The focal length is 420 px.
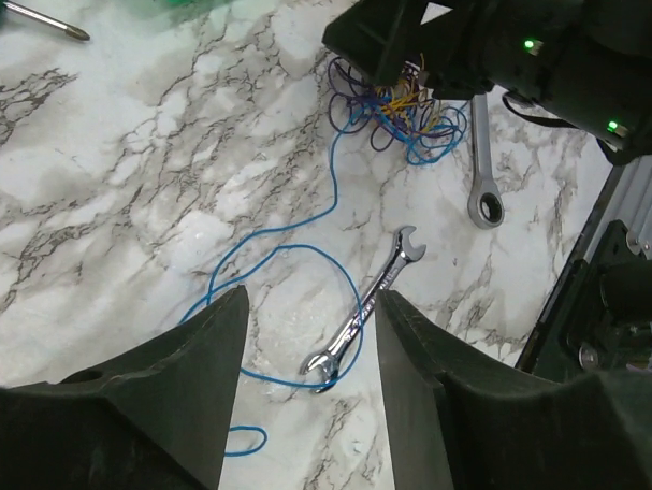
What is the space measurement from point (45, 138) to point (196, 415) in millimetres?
214

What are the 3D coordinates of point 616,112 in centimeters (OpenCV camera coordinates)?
(14.0, -6.4, 19.9)

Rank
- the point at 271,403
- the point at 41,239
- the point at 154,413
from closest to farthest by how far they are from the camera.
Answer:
1. the point at 154,413
2. the point at 41,239
3. the point at 271,403

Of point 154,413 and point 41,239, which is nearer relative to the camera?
point 154,413

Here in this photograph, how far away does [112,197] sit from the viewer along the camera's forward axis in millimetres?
241

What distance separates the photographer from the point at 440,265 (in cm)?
34.9

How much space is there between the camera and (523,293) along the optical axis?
0.39 m

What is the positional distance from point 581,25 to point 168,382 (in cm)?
22.1

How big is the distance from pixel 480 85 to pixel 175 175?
8.20 inches

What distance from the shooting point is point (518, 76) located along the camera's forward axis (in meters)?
0.23

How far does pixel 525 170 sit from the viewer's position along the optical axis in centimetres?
43.5

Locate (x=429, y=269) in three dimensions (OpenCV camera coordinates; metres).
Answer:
(0.084, 0.020, 0.343)

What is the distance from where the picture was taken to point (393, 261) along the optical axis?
323 mm

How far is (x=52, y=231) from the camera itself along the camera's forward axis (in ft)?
0.73

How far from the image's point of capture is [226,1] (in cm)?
30.4

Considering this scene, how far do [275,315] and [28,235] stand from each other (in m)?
0.14

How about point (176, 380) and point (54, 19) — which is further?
point (54, 19)

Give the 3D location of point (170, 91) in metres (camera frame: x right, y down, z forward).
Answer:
(-0.100, -0.098, 0.270)

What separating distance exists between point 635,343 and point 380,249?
0.34 metres

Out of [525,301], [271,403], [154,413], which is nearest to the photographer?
[154,413]

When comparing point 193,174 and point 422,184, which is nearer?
point 193,174

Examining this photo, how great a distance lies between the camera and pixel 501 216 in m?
0.38

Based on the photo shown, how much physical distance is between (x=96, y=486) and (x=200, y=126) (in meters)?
0.25
